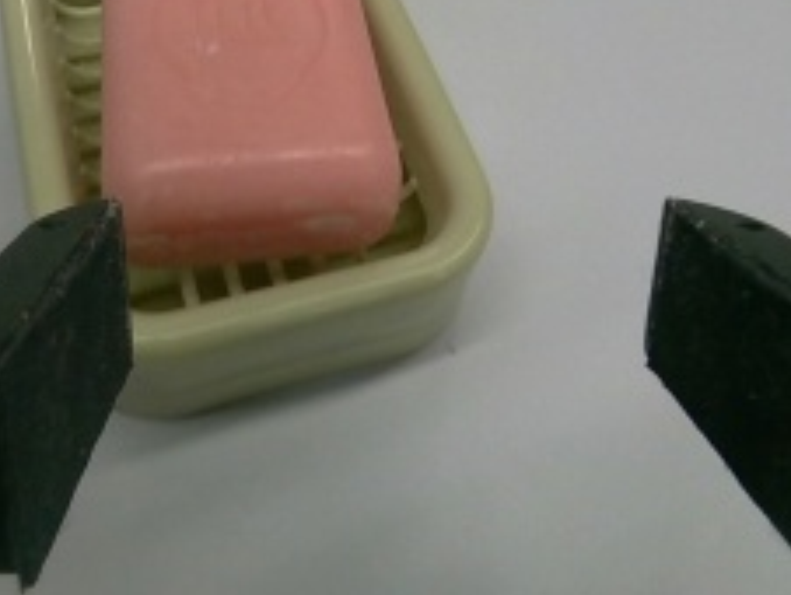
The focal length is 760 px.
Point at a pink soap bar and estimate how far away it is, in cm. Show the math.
Location: (250, 141)
Edge pixels: (103, 84), (379, 84)
Size in the image = 379 - 103 = 276 px
Real size: about 5.3 cm
Depth = focal length * real size / size in the image = 760 * 5.3 / 276 = 14.6 cm
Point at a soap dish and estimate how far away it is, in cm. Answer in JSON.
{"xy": [267, 323], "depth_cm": 12.8}
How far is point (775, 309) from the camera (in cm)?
7.7
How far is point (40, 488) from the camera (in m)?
0.072
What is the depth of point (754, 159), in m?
0.196
